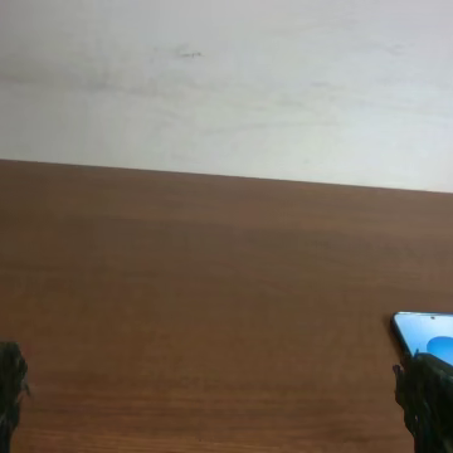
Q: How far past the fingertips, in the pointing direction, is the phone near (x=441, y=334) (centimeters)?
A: Looking down the gripper's axis, the fingertips are behind the phone near (x=441, y=334) by 20.3 cm.
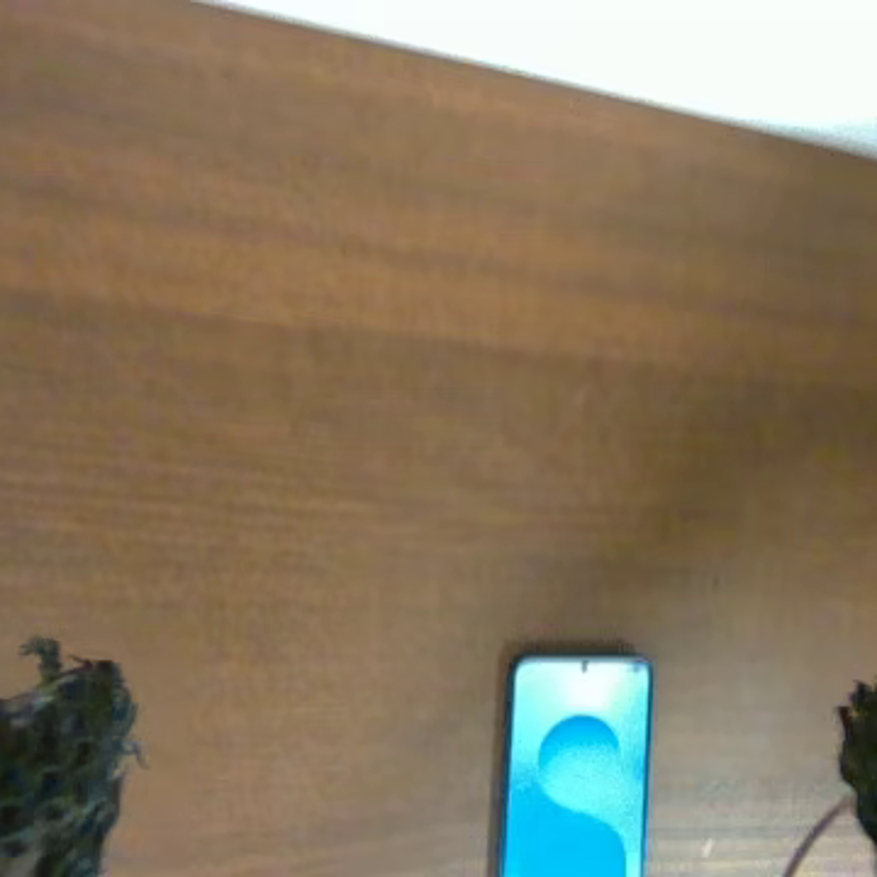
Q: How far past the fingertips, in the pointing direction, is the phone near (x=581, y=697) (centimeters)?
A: Looking down the gripper's axis, the fingertips are behind the phone near (x=581, y=697) by 22.5 cm.
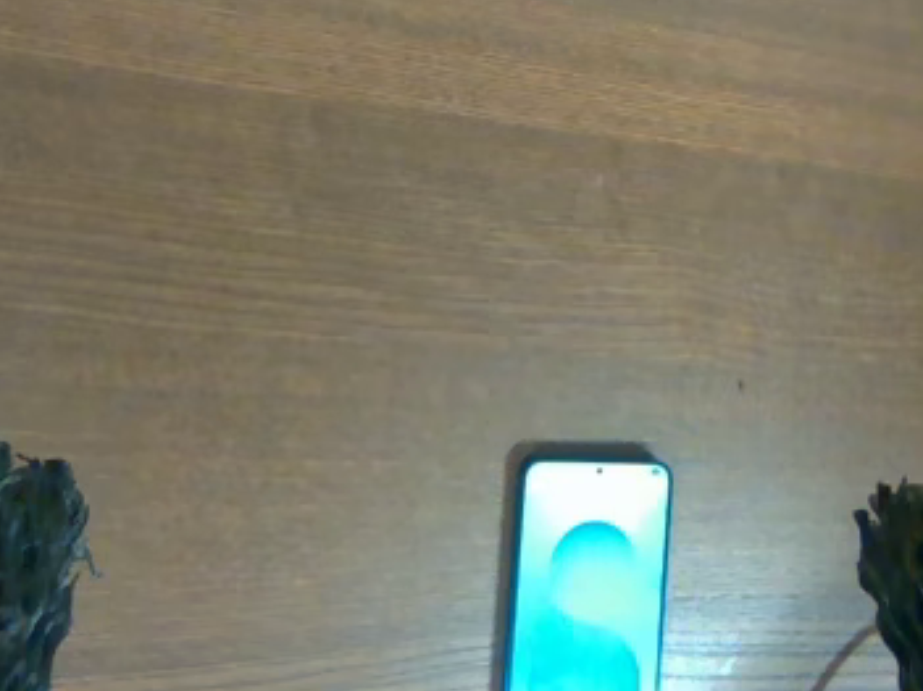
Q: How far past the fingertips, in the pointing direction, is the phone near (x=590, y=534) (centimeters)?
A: Looking down the gripper's axis, the fingertips are behind the phone near (x=590, y=534) by 21.9 cm.
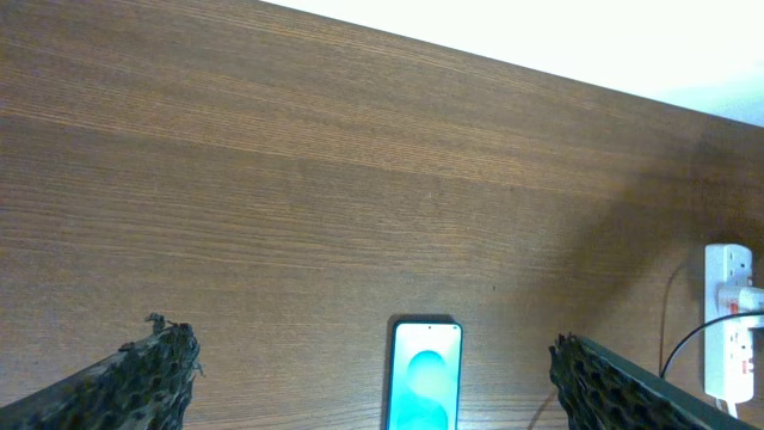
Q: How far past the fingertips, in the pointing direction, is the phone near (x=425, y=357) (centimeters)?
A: Looking down the gripper's axis, the fingertips are behind the phone near (x=425, y=357) by 21.9 cm.
